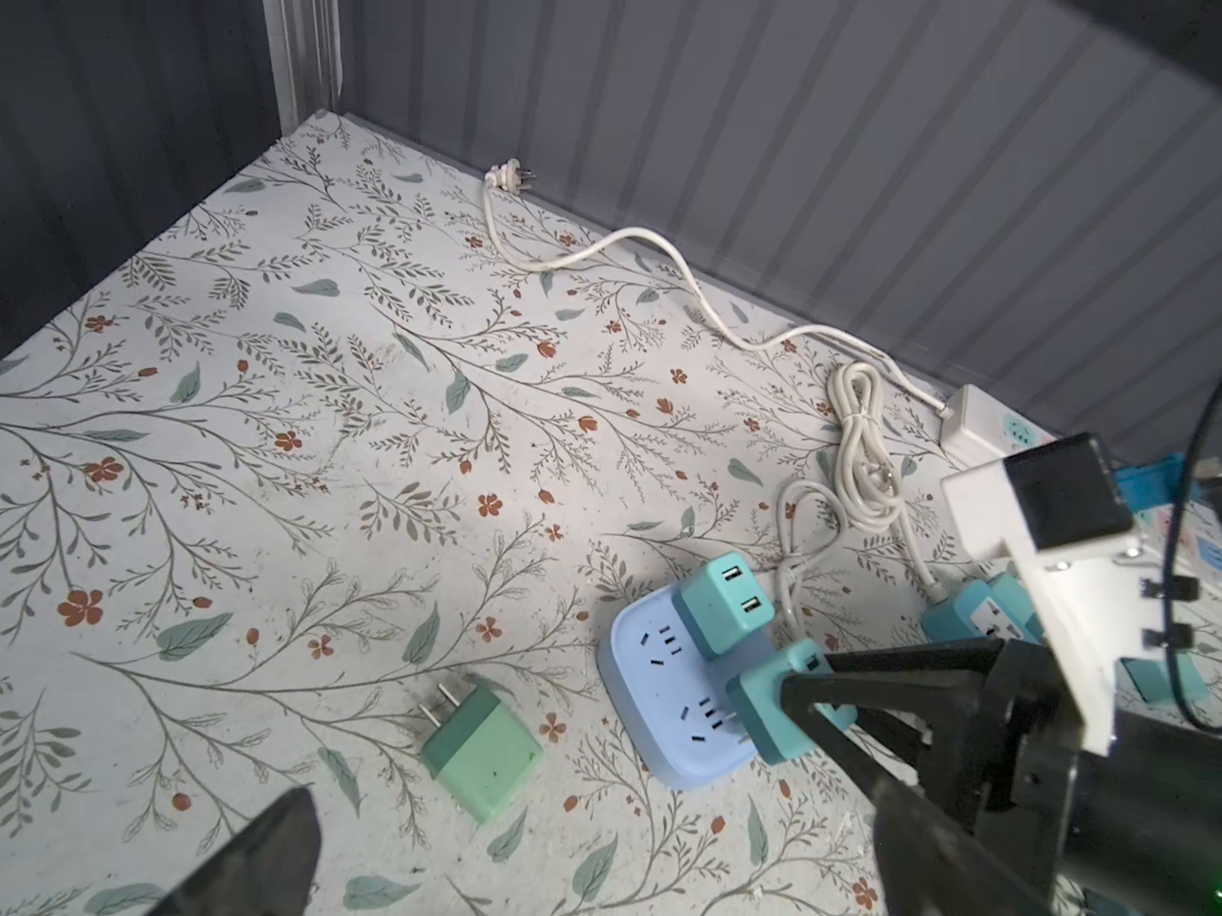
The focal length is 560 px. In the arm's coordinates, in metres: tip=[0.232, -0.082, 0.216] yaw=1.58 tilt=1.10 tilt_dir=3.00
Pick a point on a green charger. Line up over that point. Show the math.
Green charger: at (484, 758)
Going straight down, the gripper lands at: (459, 887)
Gap right in the picture ≈ 0.002 m
Gap up in the picture ≈ 0.047 m
Picture right, in the arm's axes = (cos(yaw), sin(yaw)) = (cos(1.58), sin(1.58)) = (-0.009, 1.000)
Picture up, in the arm's axes = (-sin(yaw), cos(yaw)) = (-1.000, -0.009)
Move = gap right * picture right + gap up * picture up = 0.002 * (-0.009, 1.000) + 0.047 * (-1.000, -0.009) = (-0.047, 0.002) m
Goal = tip + move = (0.232, -0.082) + (-0.047, 0.002) = (0.185, -0.080) m
Distance to move = sqrt((-0.047)^2 + 0.002^2) = 0.047 m
Already lined up (within 0.02 m)? 0.047 >= 0.02, so no
